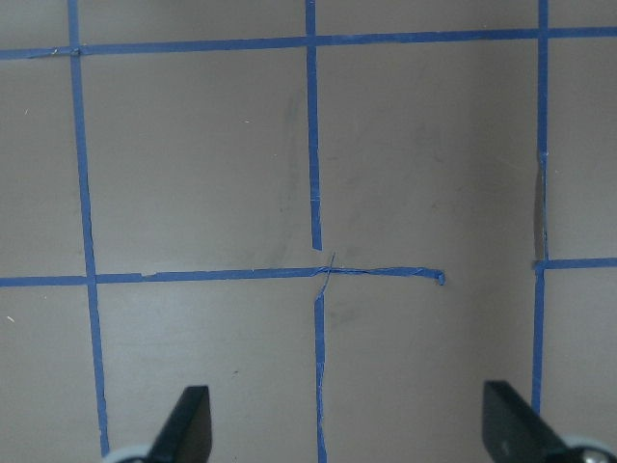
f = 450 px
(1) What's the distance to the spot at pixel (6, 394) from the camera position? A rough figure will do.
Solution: ~50cm.
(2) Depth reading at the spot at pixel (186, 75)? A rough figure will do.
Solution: ~46cm.
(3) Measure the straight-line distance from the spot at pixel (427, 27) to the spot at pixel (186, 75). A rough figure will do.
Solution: ~25cm.
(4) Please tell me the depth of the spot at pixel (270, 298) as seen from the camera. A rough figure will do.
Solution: ~48cm.
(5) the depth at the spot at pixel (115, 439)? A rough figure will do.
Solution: ~50cm.
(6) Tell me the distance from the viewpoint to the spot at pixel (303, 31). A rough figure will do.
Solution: ~45cm.
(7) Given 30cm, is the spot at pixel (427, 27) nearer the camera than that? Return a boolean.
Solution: False
